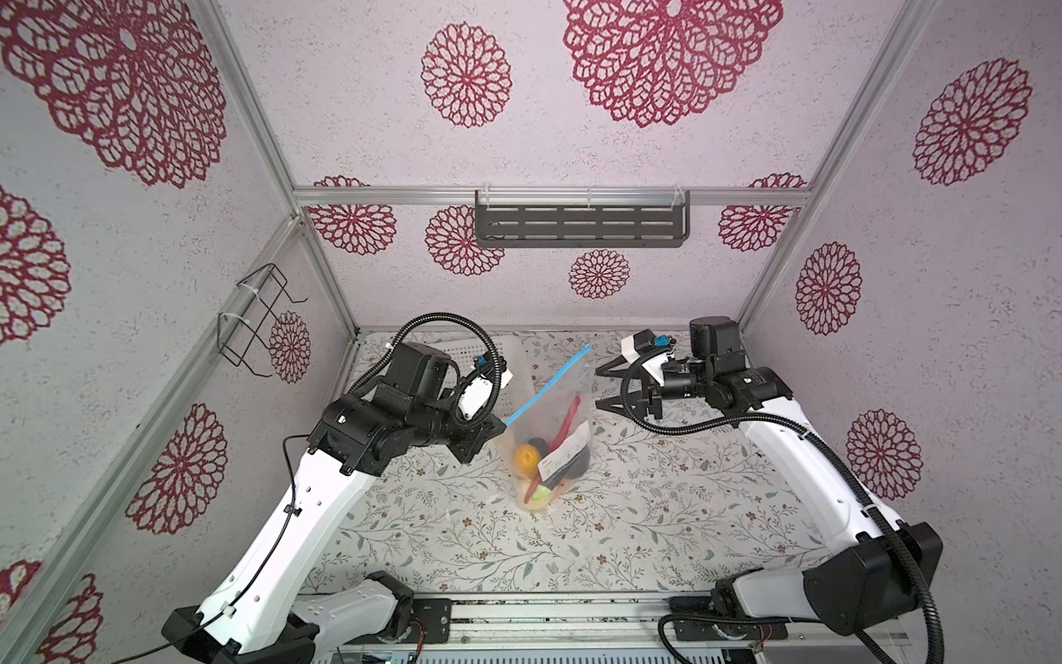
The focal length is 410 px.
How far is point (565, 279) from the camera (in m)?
1.159
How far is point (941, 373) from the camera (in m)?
0.682
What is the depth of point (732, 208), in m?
1.000
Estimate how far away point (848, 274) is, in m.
0.876
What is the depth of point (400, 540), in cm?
84.8
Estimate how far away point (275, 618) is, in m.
0.392
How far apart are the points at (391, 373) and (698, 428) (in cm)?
37.2
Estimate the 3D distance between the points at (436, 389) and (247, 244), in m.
0.622
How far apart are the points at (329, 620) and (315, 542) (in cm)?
16.3
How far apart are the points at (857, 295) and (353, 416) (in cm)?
98.0
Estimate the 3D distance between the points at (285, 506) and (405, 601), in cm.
35.8
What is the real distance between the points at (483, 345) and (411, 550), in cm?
56.3
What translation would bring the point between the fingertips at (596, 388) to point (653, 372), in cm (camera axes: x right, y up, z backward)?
7.1, 2.8, 8.1
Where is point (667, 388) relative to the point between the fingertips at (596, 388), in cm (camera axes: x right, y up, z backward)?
9.9, 0.3, 6.0
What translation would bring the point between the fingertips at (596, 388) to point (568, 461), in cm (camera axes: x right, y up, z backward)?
-3.6, -14.9, -11.6
